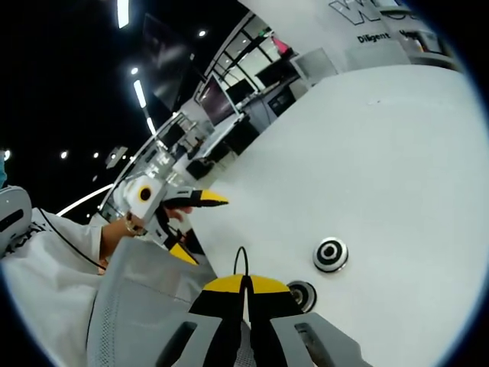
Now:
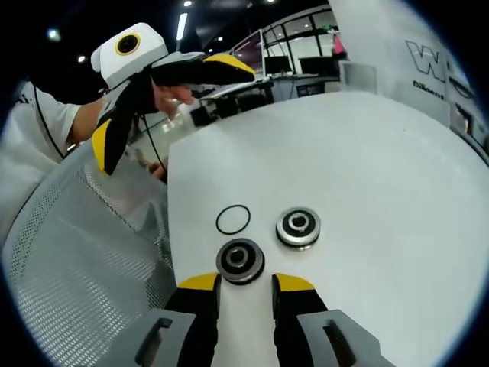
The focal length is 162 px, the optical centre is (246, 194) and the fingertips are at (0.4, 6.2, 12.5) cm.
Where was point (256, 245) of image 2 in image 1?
[303, 282]
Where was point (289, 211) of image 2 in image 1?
[318, 246]
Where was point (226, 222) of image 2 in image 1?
[272, 272]
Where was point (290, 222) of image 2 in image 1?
[323, 255]
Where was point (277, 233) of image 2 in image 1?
[316, 266]
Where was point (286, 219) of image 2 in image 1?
[319, 253]
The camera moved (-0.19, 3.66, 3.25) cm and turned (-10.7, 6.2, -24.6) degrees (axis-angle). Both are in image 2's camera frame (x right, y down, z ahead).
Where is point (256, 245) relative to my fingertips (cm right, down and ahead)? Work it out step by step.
Same point in image 1: (303, 282)
Lens distortion: too large to triangulate
Estimated depth ≈ 13.9 cm
Right of the camera = (x − centre x) × depth ÷ focal length = (256 − 246) × 13.9 ÷ 162 = 0.9 cm
Down from the camera = (y − centre y) × depth ÷ focal length = (245 − 194) × 13.9 ÷ 162 = 4.4 cm
Offset = (right, down, depth) − fingertips = (0.9, 4.4, 13.9) − (0.4, 6.2, 12.5) = (0.5, -1.8, 1.4) cm
Would the fingertips close on that exact spot? maybe
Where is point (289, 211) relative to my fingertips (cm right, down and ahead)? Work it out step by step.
Same point in image 1: (318, 246)
Lens distortion: too large to triangulate
Estimated depth ≈ 15.7 cm
Right of the camera = (x − centre x) × depth ÷ focal length = (289 − 246) × 15.7 ÷ 162 = 4.2 cm
Down from the camera = (y − centre y) × depth ÷ focal length = (211 − 194) × 15.7 ÷ 162 = 1.6 cm
Offset = (right, down, depth) − fingertips = (4.2, 1.6, 15.7) − (0.4, 6.2, 12.5) = (3.8, -4.6, 3.2) cm
Would the fingertips close on that exact spot? no
